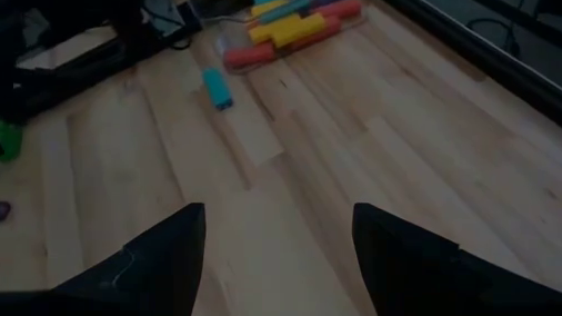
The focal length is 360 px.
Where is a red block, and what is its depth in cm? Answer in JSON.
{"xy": [240, 58], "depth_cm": 53.4}
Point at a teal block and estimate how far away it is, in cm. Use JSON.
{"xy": [218, 91], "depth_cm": 51.0}
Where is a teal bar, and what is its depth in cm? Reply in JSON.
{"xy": [300, 3], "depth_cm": 53.4}
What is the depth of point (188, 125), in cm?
50.7
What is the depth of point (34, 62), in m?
0.711
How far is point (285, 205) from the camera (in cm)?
39.9
